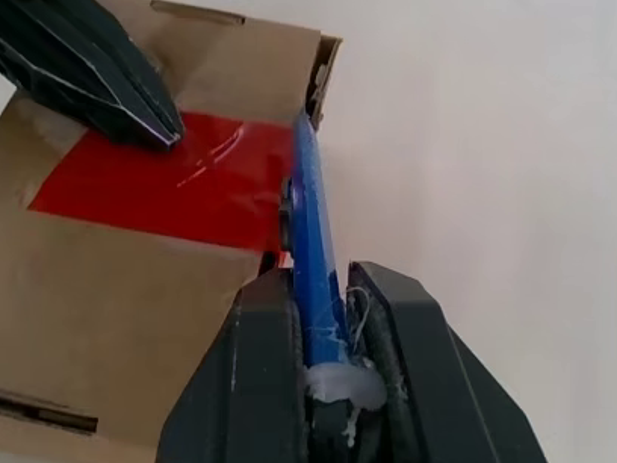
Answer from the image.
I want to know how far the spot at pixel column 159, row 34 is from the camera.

17.6 centimetres

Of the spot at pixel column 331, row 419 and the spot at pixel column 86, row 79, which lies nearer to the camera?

The spot at pixel column 331, row 419

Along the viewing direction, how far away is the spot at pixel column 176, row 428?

6.2 centimetres

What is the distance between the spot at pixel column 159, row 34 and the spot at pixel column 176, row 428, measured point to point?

14.2 centimetres

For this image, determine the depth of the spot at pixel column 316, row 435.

6.4 centimetres

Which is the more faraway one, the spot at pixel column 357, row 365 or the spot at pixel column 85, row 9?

The spot at pixel column 85, row 9

